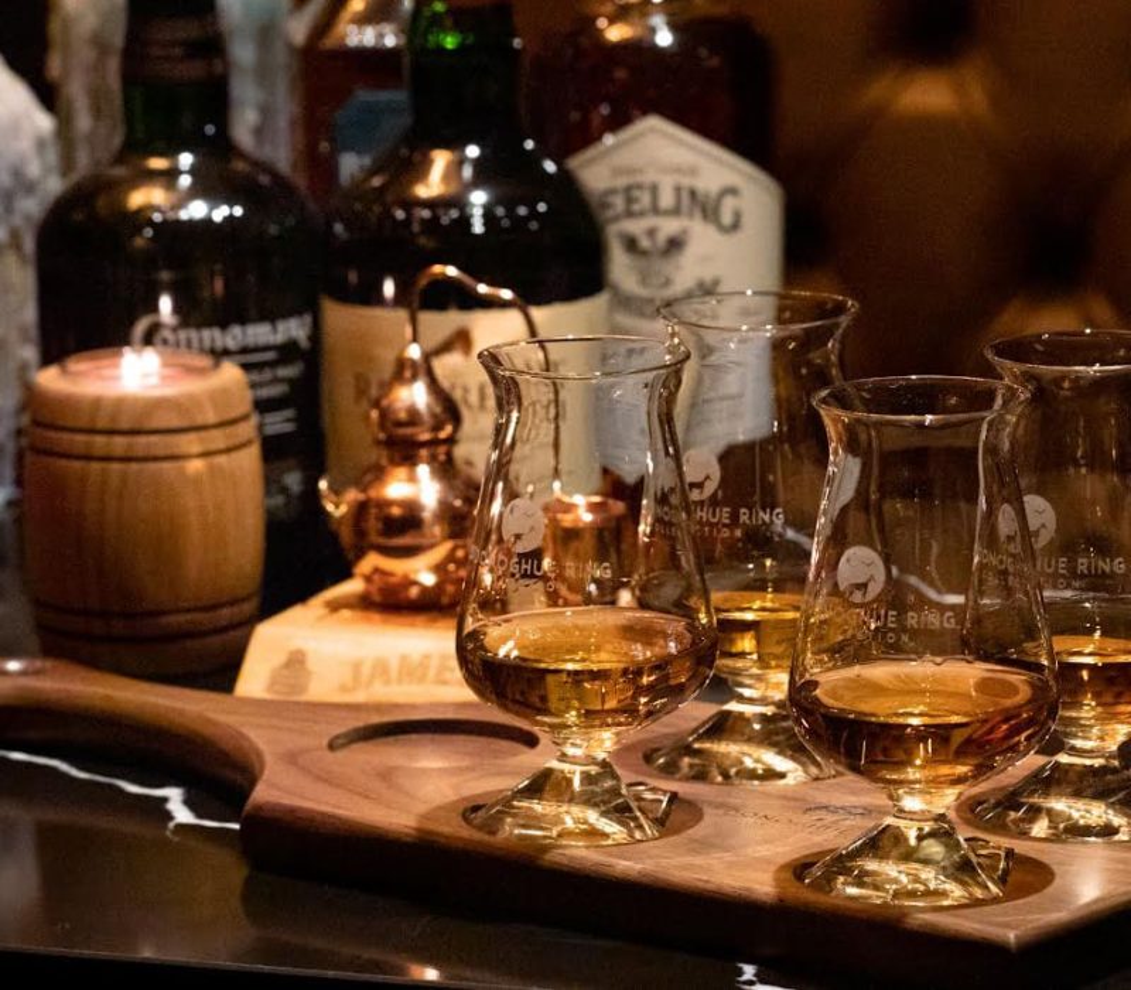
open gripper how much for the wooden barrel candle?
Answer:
about 2.6 inches
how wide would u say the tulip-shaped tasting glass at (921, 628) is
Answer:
about 2.1 inches
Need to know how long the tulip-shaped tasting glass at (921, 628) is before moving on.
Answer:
about 4.6 inches
